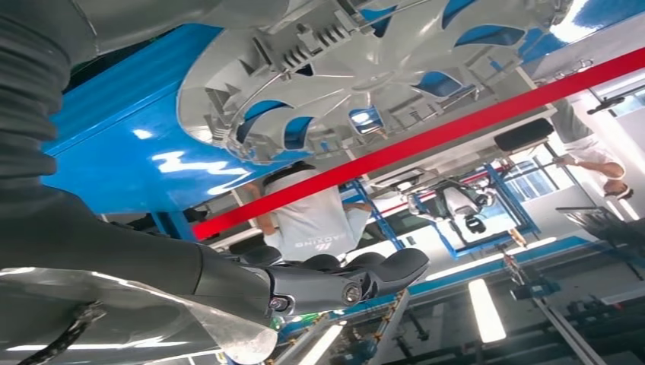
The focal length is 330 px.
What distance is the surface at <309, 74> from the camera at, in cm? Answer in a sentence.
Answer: Looking through the camera, the surface at <309, 74> is about 25.8 centimeters away.
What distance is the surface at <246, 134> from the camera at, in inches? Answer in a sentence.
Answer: The distance from the camera to the surface at <246, 134> is 11.5 inches.
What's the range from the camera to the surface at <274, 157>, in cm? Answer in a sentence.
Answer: Along the camera's viewing axis, the surface at <274, 157> is 33.9 centimeters out.
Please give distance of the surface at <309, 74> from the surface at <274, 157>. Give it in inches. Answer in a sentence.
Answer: The segment joining the surface at <309, 74> and the surface at <274, 157> has a length of 4.2 inches.
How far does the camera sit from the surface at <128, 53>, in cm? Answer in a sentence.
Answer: The distance between the lens and the surface at <128, 53> is 20.0 centimeters.
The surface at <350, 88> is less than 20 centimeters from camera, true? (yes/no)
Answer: no
